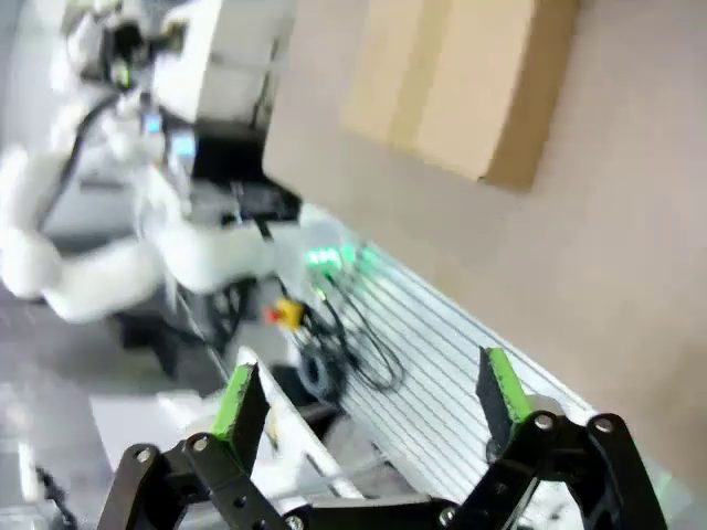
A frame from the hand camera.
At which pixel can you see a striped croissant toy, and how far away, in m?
Not in the image.

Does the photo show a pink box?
No.

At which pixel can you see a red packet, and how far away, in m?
Not in this picture.

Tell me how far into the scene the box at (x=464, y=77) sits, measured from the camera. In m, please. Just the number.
0.37

